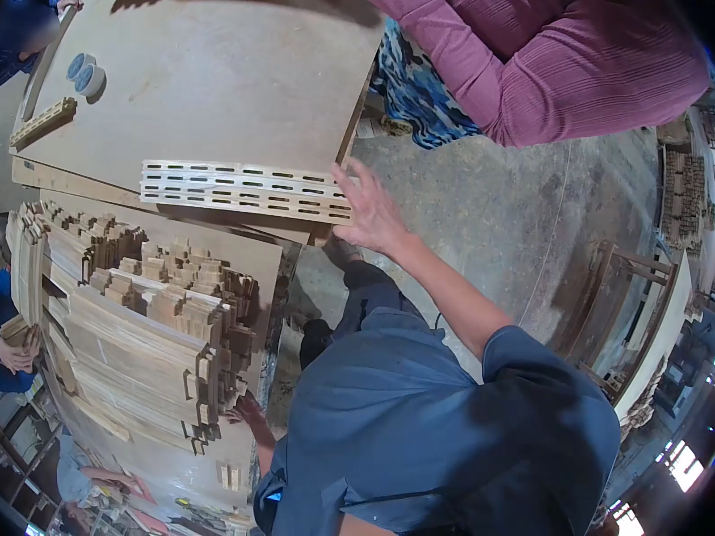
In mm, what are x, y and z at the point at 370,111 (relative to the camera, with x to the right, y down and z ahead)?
(67, -698, 1089)

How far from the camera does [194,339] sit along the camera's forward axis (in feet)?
0.874

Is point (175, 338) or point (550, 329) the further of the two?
point (550, 329)

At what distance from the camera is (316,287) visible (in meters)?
1.368

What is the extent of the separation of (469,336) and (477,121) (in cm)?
31.7

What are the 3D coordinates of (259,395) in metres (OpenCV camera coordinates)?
(-0.245, 0.330, 0.619)

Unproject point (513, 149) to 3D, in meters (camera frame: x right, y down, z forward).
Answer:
(0.877, -0.647, 1.248)

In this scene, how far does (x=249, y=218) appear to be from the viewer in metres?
0.457

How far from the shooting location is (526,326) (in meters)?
1.537

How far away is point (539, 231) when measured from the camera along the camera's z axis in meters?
1.412

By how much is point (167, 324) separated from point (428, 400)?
30.3cm

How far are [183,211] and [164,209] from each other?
58 millimetres

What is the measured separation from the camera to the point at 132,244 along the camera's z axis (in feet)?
1.418

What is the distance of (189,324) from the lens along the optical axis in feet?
0.882

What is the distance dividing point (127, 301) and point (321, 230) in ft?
1.147

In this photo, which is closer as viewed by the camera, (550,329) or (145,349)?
(145,349)

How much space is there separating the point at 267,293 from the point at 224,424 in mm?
465

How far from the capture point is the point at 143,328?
0.807 ft

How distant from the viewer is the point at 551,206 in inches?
53.52

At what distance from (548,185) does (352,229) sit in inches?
62.22
